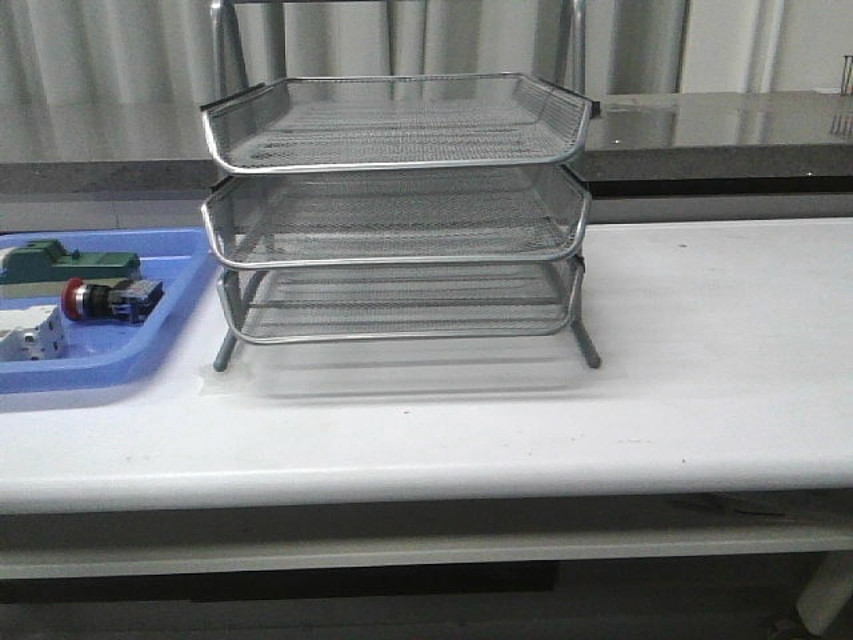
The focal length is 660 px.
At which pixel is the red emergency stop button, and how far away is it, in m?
(125, 300), 0.571 m
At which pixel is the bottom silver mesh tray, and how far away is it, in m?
(249, 310), 0.489 m
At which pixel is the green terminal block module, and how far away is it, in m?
(41, 270), 0.625 m
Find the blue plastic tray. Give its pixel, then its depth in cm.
(100, 355), 53.7 cm
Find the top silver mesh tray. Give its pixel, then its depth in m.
(384, 108), 0.715 m
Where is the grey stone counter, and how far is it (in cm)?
(661, 138), 140.6 cm
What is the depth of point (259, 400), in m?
0.465
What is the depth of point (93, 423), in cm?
44.1
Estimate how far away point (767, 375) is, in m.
0.479
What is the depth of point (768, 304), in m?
0.595
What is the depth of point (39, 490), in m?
0.385
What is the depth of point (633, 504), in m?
0.603
